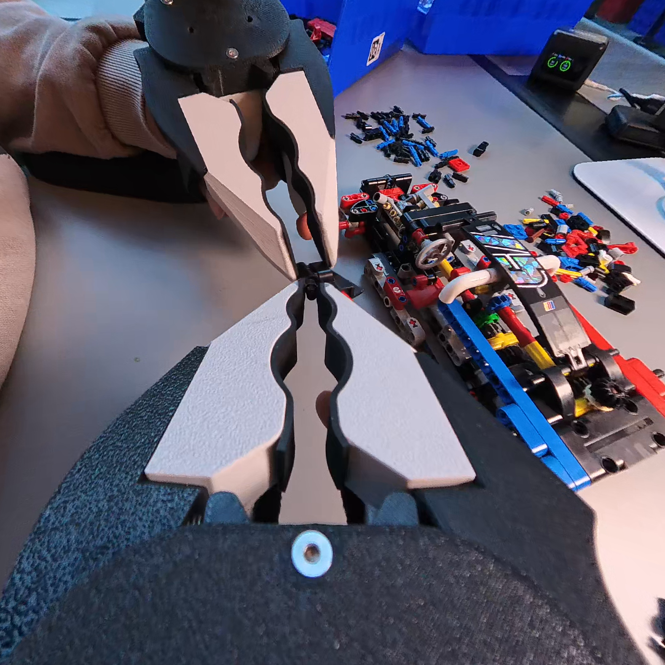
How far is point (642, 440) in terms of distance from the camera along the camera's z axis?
0.524 ft

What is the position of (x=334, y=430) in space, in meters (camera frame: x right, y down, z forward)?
(0.000, 0.021, 0.074)

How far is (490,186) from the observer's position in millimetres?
346

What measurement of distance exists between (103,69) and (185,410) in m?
0.258

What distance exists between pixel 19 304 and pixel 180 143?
0.461 feet

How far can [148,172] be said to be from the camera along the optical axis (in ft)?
0.856

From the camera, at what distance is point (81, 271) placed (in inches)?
8.73

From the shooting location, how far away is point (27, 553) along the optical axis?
0.173ft

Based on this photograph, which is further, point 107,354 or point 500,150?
point 500,150

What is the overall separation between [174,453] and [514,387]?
0.500ft

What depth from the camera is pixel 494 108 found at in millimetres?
449

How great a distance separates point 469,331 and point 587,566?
134mm

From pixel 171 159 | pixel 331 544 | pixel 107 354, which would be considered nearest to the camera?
pixel 331 544

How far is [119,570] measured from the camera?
4.8 cm

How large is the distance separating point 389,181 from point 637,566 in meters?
0.270

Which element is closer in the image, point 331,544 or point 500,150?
point 331,544

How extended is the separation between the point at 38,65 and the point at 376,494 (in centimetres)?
33.5

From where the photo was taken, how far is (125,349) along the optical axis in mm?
197

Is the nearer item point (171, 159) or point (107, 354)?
point (107, 354)

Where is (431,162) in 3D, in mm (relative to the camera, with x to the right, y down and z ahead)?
(103, -182, 356)

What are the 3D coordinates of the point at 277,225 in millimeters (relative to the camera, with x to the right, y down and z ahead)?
(-26, -51, 155)

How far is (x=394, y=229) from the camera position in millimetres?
249

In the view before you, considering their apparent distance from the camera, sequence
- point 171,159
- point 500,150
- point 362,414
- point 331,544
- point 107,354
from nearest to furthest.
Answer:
point 331,544, point 362,414, point 107,354, point 171,159, point 500,150
